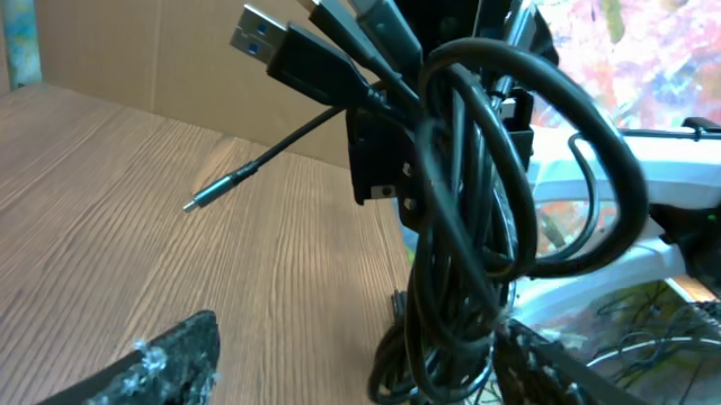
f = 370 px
The picture puts the surface at [523, 296] at a depth of 38.9 cm.
From the lens, the surface at [355, 149] is about 20.4 cm away.
The distance from the camera to the surface at [27, 356] comes out to 36.7 cm.
By my estimate, the surface at [242, 205] is 67.1 cm from the camera.
From the surface at [523, 296] to the surface at [242, 205] it is 49.1 cm.
Of the surface at [290, 225] and the surface at [118, 304], the camera is closer to the surface at [118, 304].
The estimated depth of the surface at [326, 194] from the camera is 80.0 cm.
